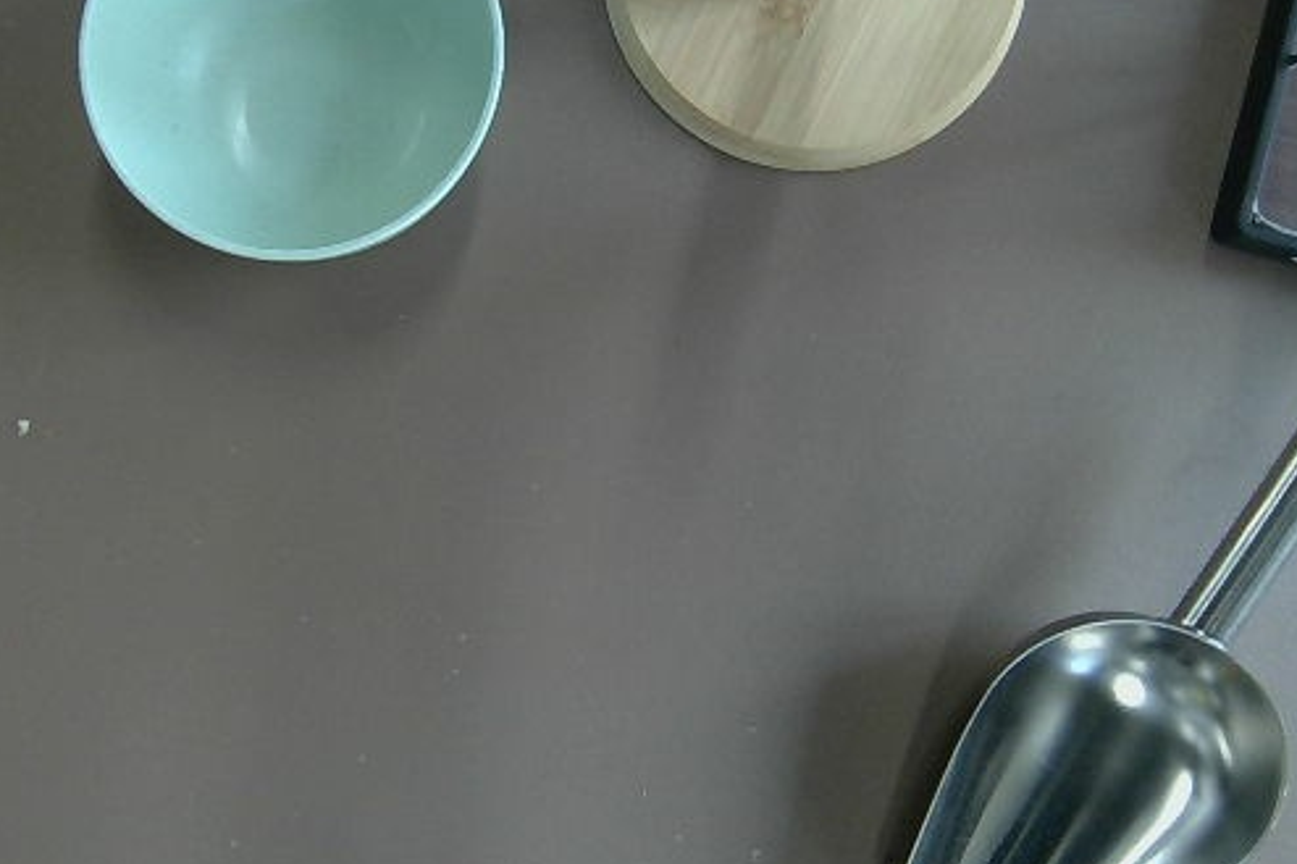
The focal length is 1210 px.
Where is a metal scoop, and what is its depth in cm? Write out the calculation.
Location: (1111, 786)
Edges: (1080, 620), (1275, 815)
Apparent span = sqrt((1275 - 1080)^2 + (815 - 620)^2) = 276 px
Physical span: about 8.5 cm
Distance from the camera = focal length * physical span / apparent span = 1210 * 8.5 / 276 = 37.3 cm
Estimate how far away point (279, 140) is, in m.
0.43
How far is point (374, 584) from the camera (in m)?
0.43
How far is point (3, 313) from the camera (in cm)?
43.5
